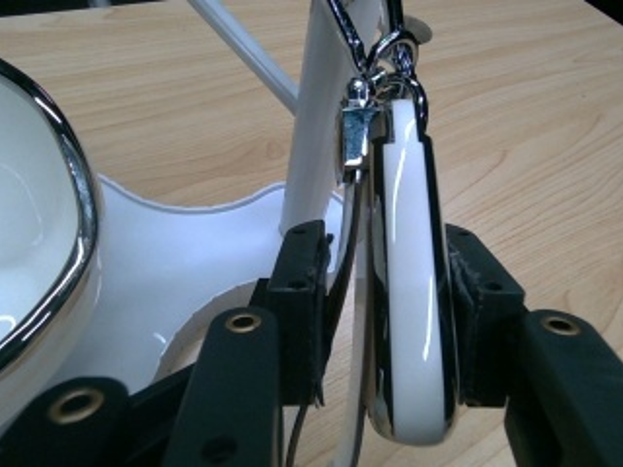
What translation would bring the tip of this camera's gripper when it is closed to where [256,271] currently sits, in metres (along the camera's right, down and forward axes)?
(-0.040, 0.009, 0.075)

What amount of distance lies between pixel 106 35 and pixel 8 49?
5.7cm

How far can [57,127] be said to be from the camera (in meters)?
0.127

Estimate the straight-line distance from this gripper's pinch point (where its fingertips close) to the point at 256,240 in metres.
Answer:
0.095

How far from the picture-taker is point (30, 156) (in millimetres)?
147

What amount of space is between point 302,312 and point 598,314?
20.3 cm

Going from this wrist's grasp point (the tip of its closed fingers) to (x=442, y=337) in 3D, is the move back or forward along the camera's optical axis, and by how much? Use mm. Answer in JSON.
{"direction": "back", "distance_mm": 39}

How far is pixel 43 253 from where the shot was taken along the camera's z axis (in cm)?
16.7

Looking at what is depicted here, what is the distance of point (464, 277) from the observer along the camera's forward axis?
0.082m

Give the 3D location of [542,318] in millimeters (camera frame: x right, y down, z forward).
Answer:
(40, 15, 71)

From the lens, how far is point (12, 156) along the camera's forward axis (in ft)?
0.491

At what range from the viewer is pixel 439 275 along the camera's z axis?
0.078m

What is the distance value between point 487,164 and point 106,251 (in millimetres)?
225

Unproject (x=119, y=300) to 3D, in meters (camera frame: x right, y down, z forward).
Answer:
(-0.077, 0.027, 0.174)

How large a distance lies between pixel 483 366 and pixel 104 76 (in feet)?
0.915

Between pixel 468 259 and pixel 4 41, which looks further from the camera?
pixel 4 41

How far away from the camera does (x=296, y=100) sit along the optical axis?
14.5 centimetres

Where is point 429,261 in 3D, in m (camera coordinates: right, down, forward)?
(0.022, 0.005, 0.078)

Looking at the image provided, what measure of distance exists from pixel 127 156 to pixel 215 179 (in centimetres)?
4.9

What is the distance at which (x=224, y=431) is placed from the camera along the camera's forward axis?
0.052 meters

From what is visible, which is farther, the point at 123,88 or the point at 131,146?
the point at 123,88

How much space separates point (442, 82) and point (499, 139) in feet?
0.215

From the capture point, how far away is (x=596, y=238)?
0.242 m

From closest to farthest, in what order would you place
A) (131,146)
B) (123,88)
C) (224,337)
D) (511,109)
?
(224,337)
(131,146)
(123,88)
(511,109)

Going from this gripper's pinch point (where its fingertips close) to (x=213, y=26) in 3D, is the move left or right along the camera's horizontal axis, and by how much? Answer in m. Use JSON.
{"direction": "left", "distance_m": 0.047}

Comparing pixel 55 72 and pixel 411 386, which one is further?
pixel 55 72

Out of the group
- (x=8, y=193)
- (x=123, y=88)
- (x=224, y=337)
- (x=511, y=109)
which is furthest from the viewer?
(x=511, y=109)
